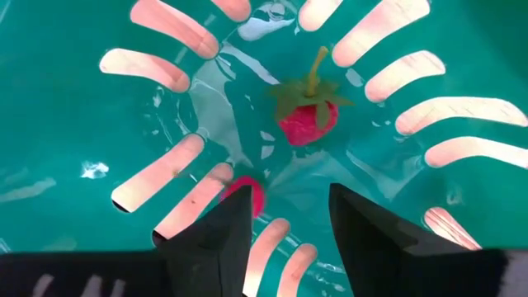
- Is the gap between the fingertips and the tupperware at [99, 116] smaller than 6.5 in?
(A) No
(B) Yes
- B
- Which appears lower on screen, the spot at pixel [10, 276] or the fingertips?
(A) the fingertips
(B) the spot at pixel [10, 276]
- B
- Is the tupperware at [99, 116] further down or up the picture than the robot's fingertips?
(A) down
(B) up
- B
